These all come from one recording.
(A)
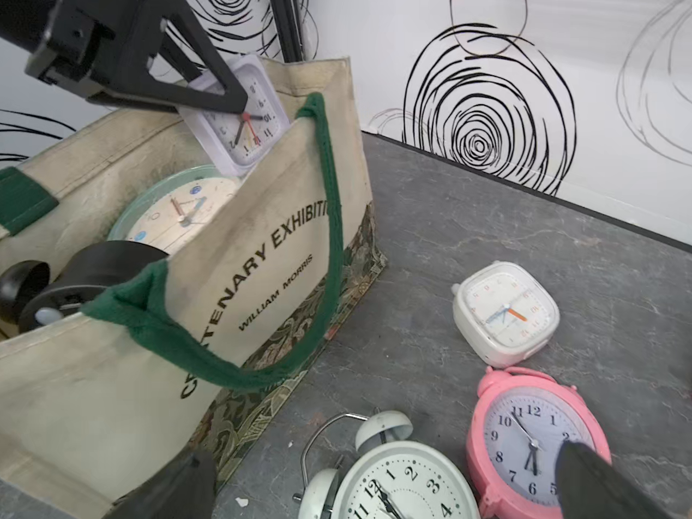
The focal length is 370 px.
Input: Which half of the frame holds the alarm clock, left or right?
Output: right
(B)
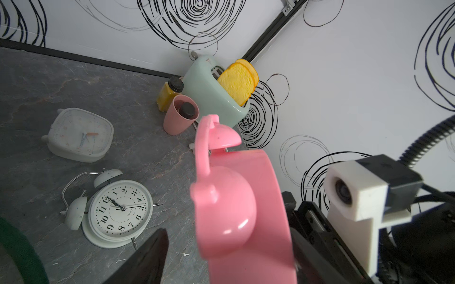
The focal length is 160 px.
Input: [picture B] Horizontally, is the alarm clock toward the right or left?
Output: left
